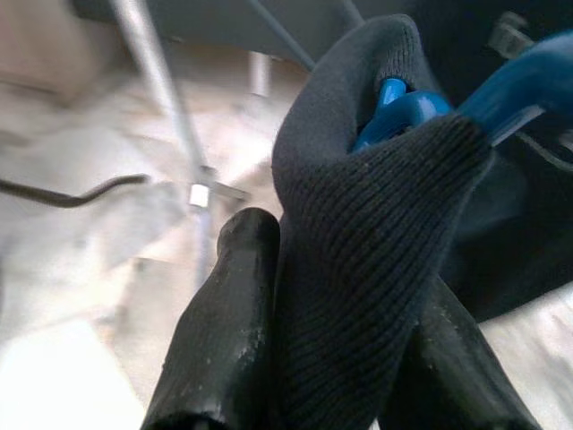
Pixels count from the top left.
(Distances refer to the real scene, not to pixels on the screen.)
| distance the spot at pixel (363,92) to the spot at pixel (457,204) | 0.055 m |
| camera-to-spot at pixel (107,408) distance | 0.633 m |
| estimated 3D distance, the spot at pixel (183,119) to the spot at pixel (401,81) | 0.408 m |
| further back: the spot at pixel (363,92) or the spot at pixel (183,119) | the spot at pixel (183,119) |
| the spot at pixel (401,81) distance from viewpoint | 0.103 m |
